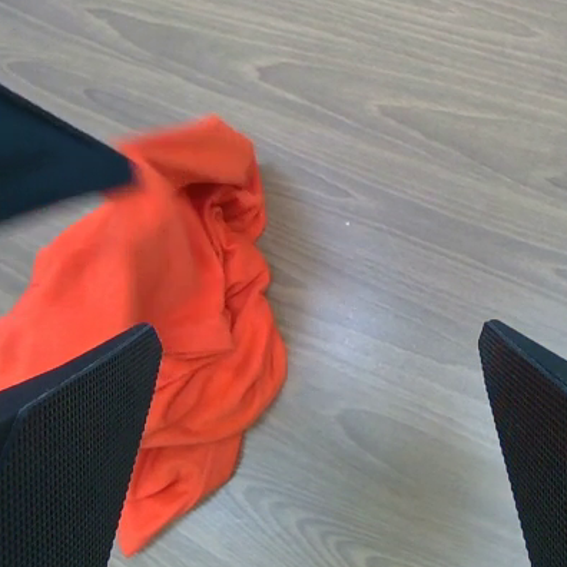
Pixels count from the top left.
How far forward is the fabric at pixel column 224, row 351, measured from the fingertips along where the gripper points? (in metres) 0.103 metres more.
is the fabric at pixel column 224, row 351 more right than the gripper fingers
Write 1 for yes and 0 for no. 0
